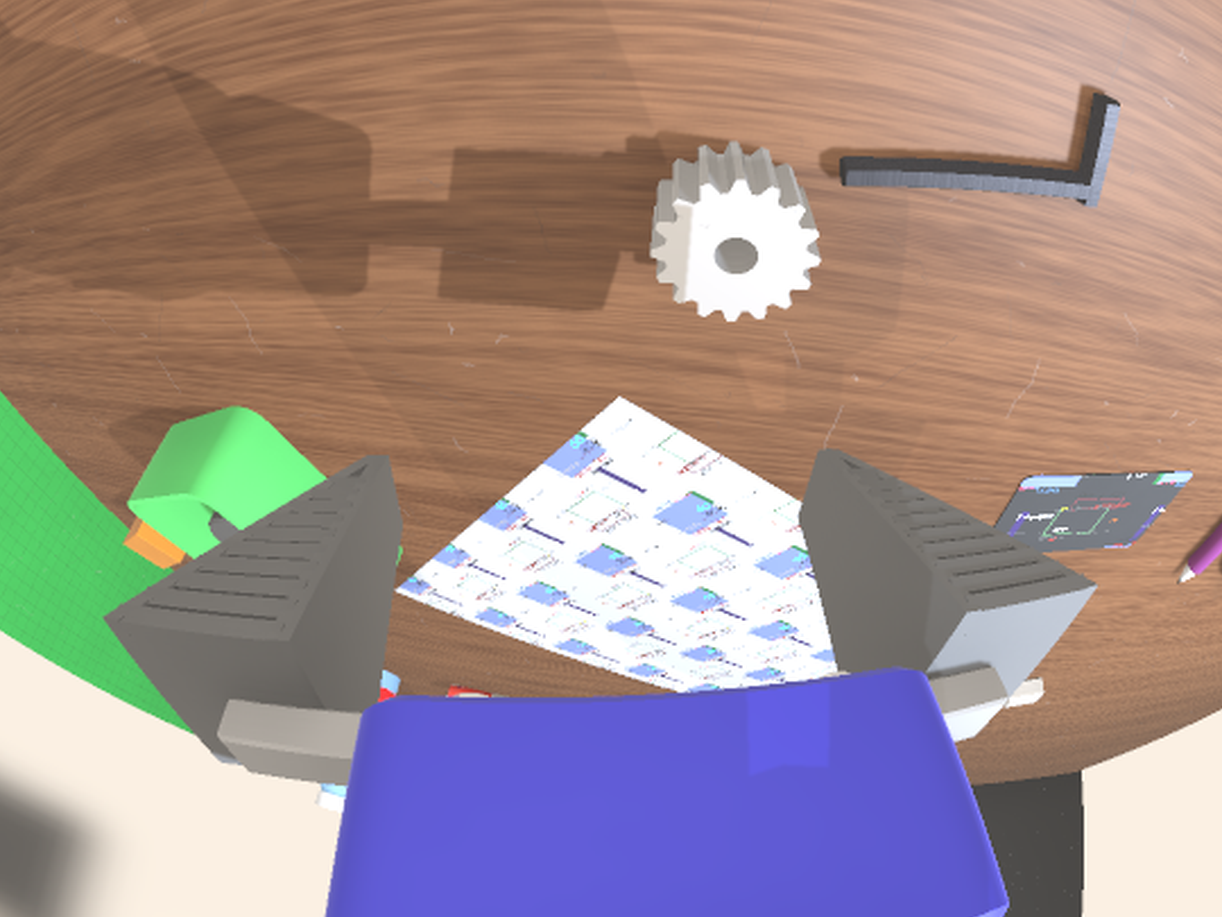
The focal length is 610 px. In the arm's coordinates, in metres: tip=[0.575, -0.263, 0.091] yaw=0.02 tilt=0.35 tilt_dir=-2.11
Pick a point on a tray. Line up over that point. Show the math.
Tray: pixel (218, 474)
Spot straight below the gripper: (636, 274)
Error right in the image: about -0.133 m
Error up in the image: about -0.073 m
Image right, in the arm's axes = (cos(yaw), sin(yaw)) = (cos(0.02), sin(0.02)) = (1.000, 0.020)
Image up, in the arm's axes = (-sin(yaw), cos(yaw)) = (-0.020, 1.000)
Move = error right * image right + error up * image up = -0.133 * (1.000, 0.020) + (-0.073) * (-0.020, 1.000) = (-0.132, -0.076) m
New position = tip + move = (0.575, -0.263) + (-0.132, -0.076) = (0.443, -0.339) m
Distance to move = sqrt((-0.132)^2 + (-0.076)^2) = 0.152 m
Lined up before moving (within 0.02 m)? 0.152 >= 0.02, so no
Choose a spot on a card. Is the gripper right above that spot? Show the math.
Card: pixel (1087, 508)
Spot straight below the gripper: (636, 274)
Error right in the image: about 0.183 m
Error up in the image: about -0.063 m
Image right, in the arm's axes = (cos(yaw), sin(yaw)) = (cos(0.02), sin(0.02)) = (1.000, 0.020)
Image up, in the arm's axes = (-sin(yaw), cos(yaw)) = (-0.020, 1.000)
Move = error right * image right + error up * image up = 0.183 * (1.000, 0.020) + (-0.063) * (-0.020, 1.000) = (0.184, -0.059) m
New position = tip + move = (0.575, -0.263) + (0.184, -0.059) = (0.759, -0.322) m
Distance to move = sqrt(0.184^2 + (-0.059)^2) = 0.193 m
Lined up (within 0.02 m)? 0.193 >= 0.02, so no
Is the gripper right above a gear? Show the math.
Gear: pixel (734, 216)
Spot straight below the gripper: (636, 274)
Error right in the image: about 0.017 m
Error up in the image: about 0.029 m
Image right, in the arm's axes = (cos(yaw), sin(yaw)) = (cos(0.02), sin(0.02)) = (1.000, 0.020)
Image up, in the arm's axes = (-sin(yaw), cos(yaw)) = (-0.020, 1.000)
Move = error right * image right + error up * image up = 0.017 * (1.000, 0.020) + 0.029 * (-0.020, 1.000) = (0.016, 0.029) m
New position = tip + move = (0.575, -0.263) + (0.016, 0.029) = (0.591, -0.234) m
Distance to move = sqrt(0.016^2 + 0.029^2) = 0.033 m
Lined up (within 0.02 m)? 0.033 >= 0.02, so no
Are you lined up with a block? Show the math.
Block: pixel (1026, 691)
Spot straight below the gripper: (636, 274)
Error right in the image: about 0.311 m
Error up in the image: about -0.264 m
Image right, in the arm's axes = (cos(yaw), sin(yaw)) = (cos(0.02), sin(0.02)) = (1.000, 0.020)
Image up, in the arm's axes = (-sin(yaw), cos(yaw)) = (-0.020, 1.000)
Move = error right * image right + error up * image up = 0.311 * (1.000, 0.020) + (-0.264) * (-0.020, 1.000) = (0.316, -0.258) m
New position = tip + move = (0.575, -0.263) + (0.316, -0.258) = (0.891, -0.521) m
Distance to move = sqrt(0.316^2 + (-0.258)^2) = 0.408 m
Lined up (within 0.02 m)? 0.408 >= 0.02, so no
